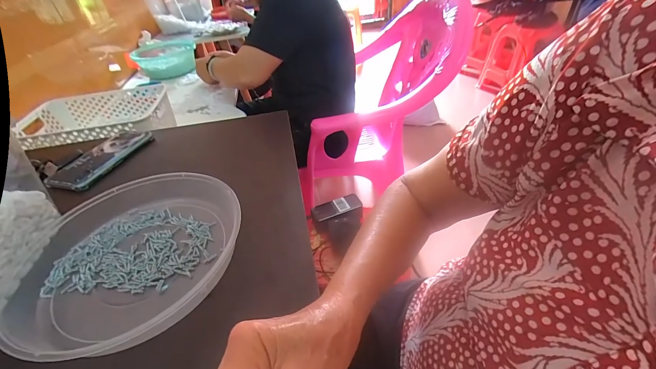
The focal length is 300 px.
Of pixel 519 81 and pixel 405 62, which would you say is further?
pixel 405 62

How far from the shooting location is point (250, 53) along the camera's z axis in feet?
2.737

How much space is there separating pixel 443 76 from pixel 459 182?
2.089 ft

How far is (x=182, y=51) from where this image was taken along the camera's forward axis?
4.238 feet

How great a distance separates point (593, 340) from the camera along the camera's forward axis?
0.170 metres

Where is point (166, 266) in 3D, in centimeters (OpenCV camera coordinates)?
(-18.0, 9.2, 33.1)

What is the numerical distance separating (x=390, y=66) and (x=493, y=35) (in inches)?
59.33

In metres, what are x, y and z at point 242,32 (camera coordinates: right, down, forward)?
(-0.423, -0.751, 1.461)

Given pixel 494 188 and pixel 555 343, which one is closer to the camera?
pixel 555 343

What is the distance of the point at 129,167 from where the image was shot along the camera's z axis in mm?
525

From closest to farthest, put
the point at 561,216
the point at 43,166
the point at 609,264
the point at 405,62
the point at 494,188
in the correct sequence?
the point at 609,264 → the point at 561,216 → the point at 494,188 → the point at 43,166 → the point at 405,62

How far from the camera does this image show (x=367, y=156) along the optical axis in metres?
1.039

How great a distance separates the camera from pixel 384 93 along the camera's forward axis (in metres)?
1.166

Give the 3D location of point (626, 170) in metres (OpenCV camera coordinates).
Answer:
(0.162, -0.007, 0.161)

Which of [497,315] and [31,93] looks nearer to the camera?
[497,315]

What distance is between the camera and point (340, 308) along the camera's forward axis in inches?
8.06

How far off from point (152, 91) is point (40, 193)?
0.512 meters

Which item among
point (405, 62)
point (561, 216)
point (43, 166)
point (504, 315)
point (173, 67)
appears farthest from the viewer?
point (173, 67)

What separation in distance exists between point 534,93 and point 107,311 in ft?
1.390

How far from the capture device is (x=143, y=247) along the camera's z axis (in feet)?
1.181

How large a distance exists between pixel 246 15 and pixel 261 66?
45.66 inches

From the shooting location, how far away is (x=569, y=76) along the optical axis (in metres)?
0.178

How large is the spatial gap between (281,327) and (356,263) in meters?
0.089
